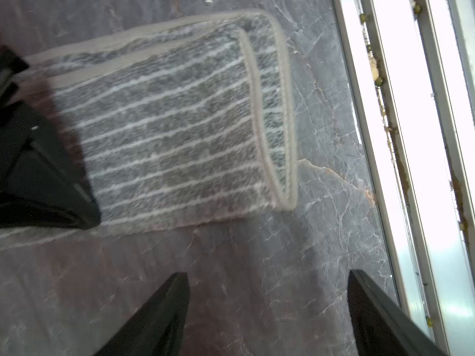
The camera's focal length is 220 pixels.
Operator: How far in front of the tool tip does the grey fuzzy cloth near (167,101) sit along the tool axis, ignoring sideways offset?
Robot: 98 mm.
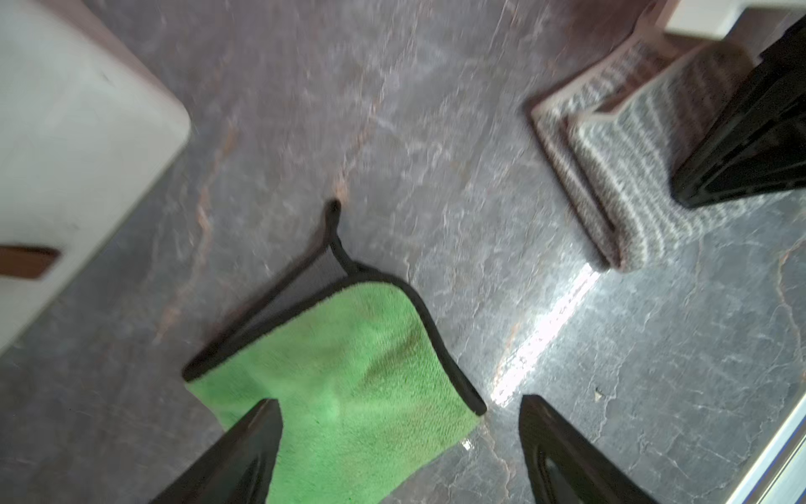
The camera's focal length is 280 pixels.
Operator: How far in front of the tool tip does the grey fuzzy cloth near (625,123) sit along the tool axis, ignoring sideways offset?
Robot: 168 mm.
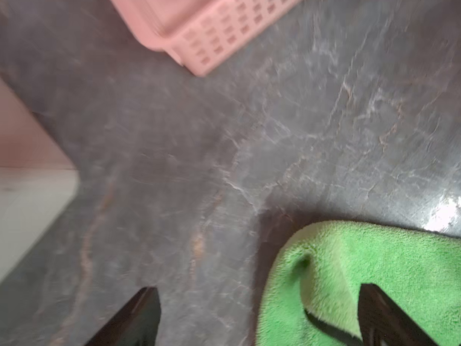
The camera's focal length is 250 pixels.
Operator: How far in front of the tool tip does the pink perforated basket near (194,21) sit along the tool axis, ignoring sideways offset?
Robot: 127 mm.
